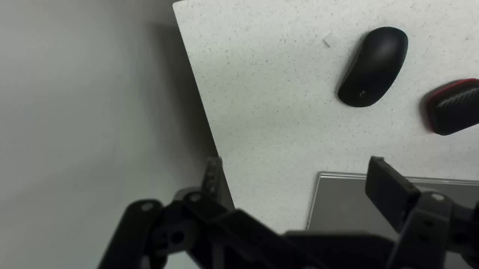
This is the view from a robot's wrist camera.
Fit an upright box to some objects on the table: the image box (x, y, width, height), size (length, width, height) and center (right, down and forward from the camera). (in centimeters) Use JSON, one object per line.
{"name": "black computer mouse", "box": [338, 27, 70, 80], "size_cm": [10.9, 6.0, 2.8], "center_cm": [18.0, -9.1, 37.7]}

